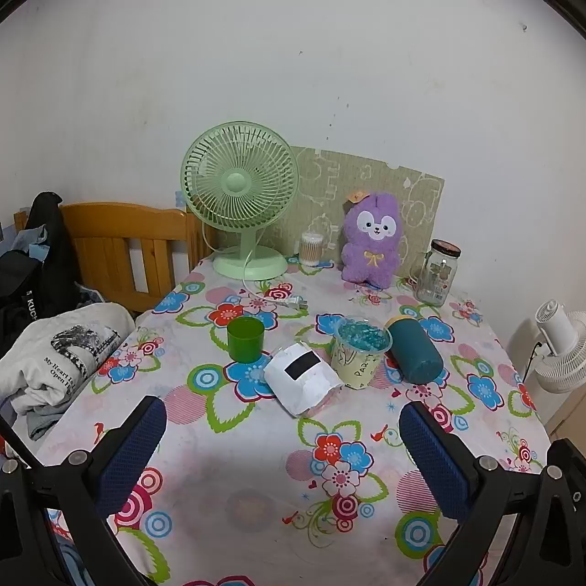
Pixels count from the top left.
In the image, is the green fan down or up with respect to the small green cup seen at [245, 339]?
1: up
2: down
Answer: 1: up
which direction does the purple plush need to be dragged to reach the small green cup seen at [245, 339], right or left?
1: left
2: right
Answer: 1: left
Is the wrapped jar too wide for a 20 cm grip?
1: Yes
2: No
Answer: 2: No
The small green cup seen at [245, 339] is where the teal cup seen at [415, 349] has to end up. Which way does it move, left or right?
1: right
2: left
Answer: 2: left
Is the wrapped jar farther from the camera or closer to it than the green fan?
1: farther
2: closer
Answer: 2: closer
